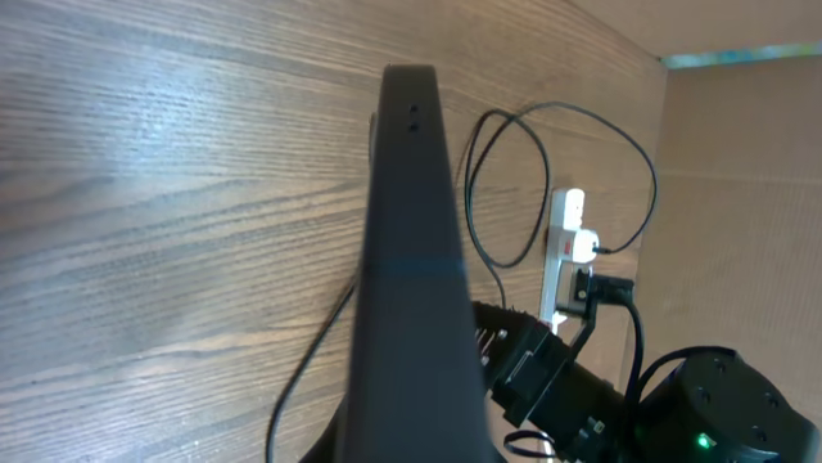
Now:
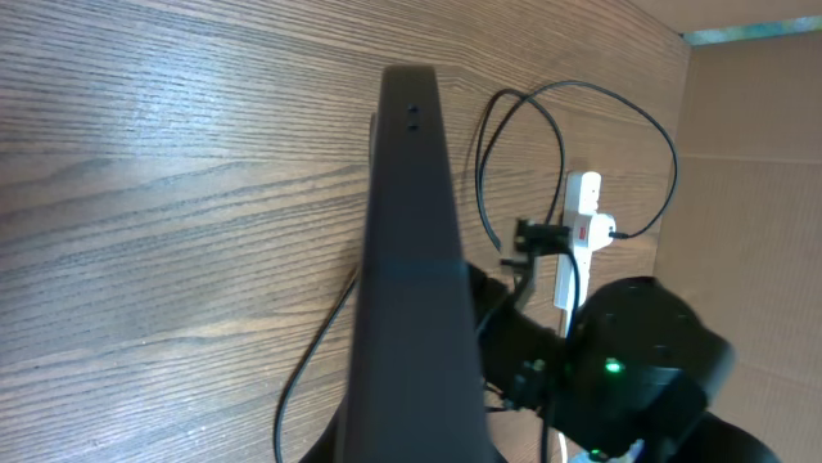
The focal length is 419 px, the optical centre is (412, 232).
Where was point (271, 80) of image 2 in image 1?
[271, 101]
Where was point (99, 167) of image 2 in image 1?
[102, 185]
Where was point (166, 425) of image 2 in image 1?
[160, 439]
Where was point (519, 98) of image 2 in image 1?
[506, 118]
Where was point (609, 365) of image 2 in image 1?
moved
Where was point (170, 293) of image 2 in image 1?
[167, 308]
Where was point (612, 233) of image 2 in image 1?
[595, 248]
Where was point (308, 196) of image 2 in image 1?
[304, 212]
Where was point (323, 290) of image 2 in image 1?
[317, 304]
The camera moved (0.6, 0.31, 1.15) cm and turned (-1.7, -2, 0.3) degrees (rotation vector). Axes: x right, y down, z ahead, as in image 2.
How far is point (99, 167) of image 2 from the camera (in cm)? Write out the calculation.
In image 1: (102, 185)
Lens distortion: small
Without the rotation = (102, 185) rotated by (1.7, 2, -0.3) degrees = (123, 175)
Parallax in x = 123 - 99 = 24 px
Pixels from centre = 123 - 412 = -289 px
Depth = (focal length * move right - pixels from centre * move ahead) / parallax = (419 * 0.6 - (-289) * 1.15) / 24 = (251.4 - (-332.35)) / 24 = 583.75 / 24 = 24.3 cm
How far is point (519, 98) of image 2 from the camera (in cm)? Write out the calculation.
In image 1: (506, 118)
Lens distortion: small
Without the rotation = (506, 118) rotated by (1.7, 2, -0.3) degrees = (522, 103)
Parallax in y = 103 - 98 = 5 px, too small to triangulate
Depth by eye ≈ 49.7 cm
